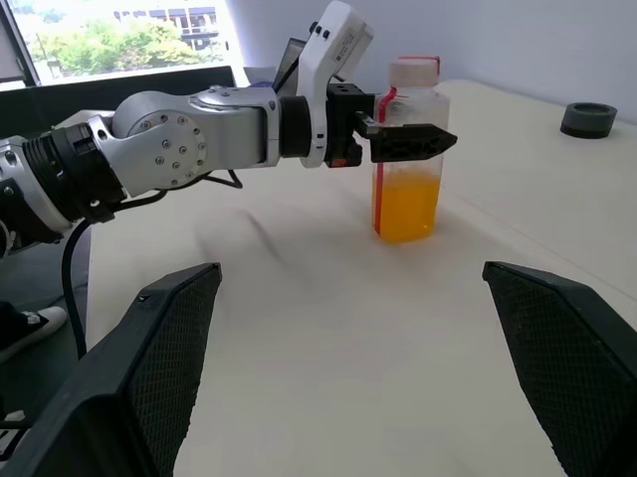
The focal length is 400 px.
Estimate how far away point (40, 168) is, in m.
0.248
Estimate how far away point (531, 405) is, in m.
0.082
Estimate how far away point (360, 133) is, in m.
0.296
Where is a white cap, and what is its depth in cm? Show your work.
Position in the image: (410, 72)
Edges: (390, 71), (439, 71)
Size in pixels = 439 - 390 = 49 px
Actual size ≈ 3.6 cm
Distance = focal length × actual size / size in pixels = 400 × 3.6 / 49 = 29.4 cm
